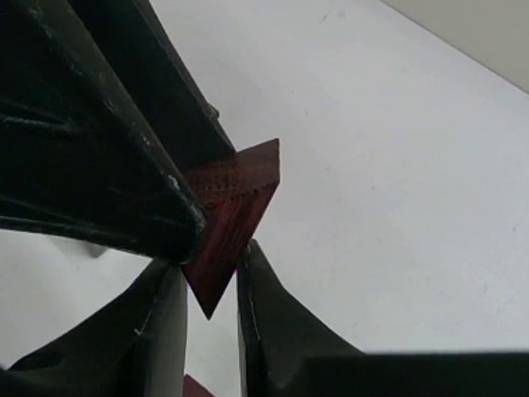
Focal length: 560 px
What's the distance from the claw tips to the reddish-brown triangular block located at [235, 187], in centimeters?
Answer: 2.5 centimeters.
